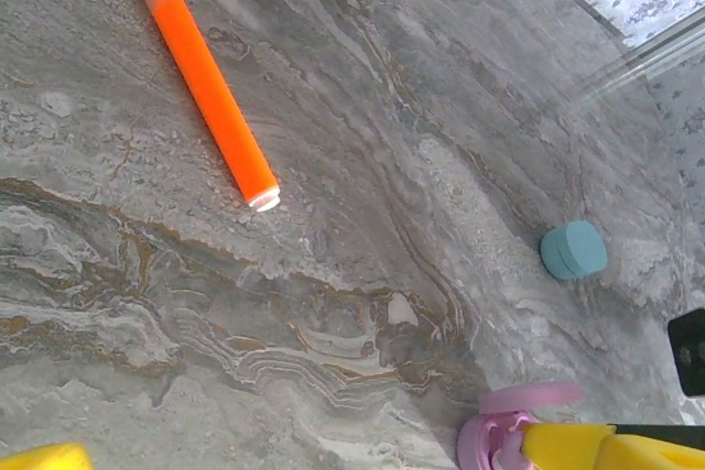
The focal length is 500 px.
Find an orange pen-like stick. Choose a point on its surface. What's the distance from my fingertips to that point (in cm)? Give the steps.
Where the fingertips would meet: pixel (340, 467), depth ≈ 9.3 cm
Orange pen-like stick: pixel (231, 132), depth ≈ 21.6 cm
Forward = object depth - fingertip depth = 21.6 - 9.3 = 12.3 cm
Right of the fingertips ≈ -4.5 cm
Down from the fingertips ≈ -9.8 cm
Straight-line distance = √(forward² + right² + down²) = √(12.3² + (-4.5)² + (-9.8)²) = 16.4 cm
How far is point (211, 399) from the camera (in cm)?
18.8
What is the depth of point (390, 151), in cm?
29.8
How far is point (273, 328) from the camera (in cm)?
21.4
